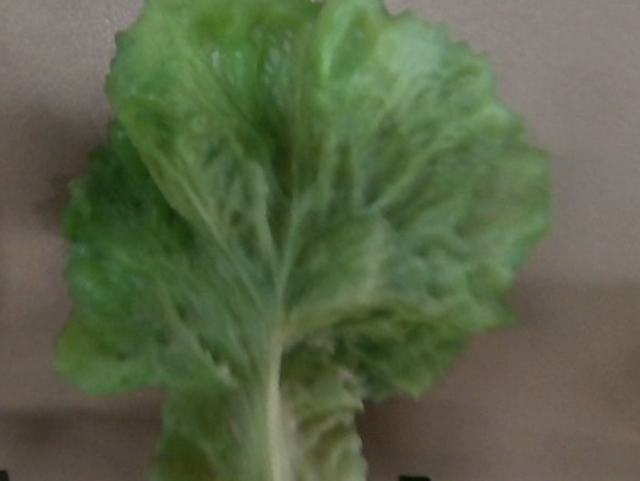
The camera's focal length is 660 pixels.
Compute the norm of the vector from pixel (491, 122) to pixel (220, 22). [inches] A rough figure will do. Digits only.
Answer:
3
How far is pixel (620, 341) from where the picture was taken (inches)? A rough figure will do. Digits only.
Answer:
8
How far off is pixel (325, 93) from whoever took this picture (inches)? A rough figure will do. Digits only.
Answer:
6
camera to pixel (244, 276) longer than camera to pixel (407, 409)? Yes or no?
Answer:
No.
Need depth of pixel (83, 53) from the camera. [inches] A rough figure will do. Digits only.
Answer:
6
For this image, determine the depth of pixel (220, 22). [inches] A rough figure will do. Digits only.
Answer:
6
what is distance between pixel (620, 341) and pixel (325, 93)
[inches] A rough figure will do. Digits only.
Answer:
4
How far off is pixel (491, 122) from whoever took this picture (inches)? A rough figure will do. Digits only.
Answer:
7
